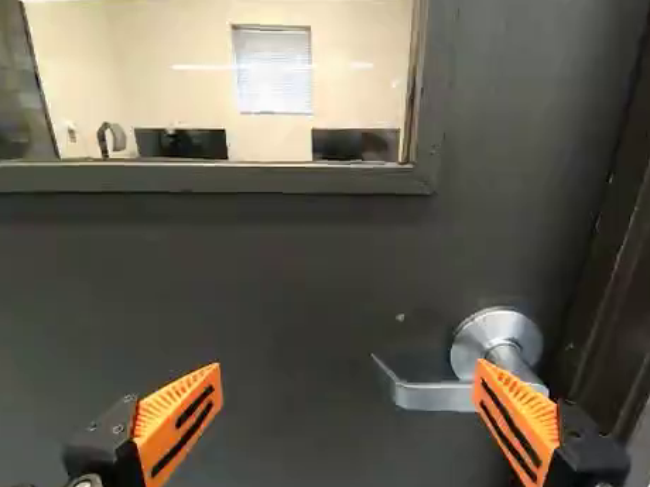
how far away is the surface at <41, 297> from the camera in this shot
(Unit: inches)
I'd estimate 12.3 in.
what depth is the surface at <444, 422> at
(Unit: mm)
Roughly 329 mm from the viewpoint.
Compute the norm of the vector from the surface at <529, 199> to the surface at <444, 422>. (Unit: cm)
It's about 23.5 cm.
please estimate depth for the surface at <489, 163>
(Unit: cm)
Estimated at 26.6 cm.
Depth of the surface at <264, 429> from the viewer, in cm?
About 34.1 cm.
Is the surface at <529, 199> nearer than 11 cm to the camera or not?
No
